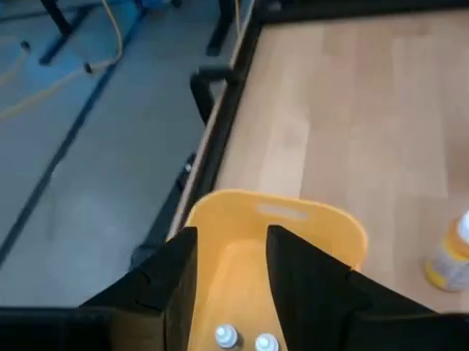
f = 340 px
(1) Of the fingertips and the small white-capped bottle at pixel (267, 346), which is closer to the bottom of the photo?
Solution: The small white-capped bottle at pixel (267, 346).
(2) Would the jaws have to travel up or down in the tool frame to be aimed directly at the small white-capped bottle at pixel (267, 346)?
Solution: Down.
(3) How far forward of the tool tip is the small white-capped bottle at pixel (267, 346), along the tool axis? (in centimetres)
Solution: 10.1 cm.
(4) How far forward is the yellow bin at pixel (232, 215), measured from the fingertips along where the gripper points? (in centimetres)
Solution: 19.3 cm.
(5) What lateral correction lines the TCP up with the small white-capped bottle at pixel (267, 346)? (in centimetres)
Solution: 3.9 cm to the right.
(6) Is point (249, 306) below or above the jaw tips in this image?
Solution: Below.
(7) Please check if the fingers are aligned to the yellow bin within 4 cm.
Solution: Nope.
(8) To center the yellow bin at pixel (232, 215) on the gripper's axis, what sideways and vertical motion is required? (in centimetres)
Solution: 1.8 cm to the right; 8.7 cm down.
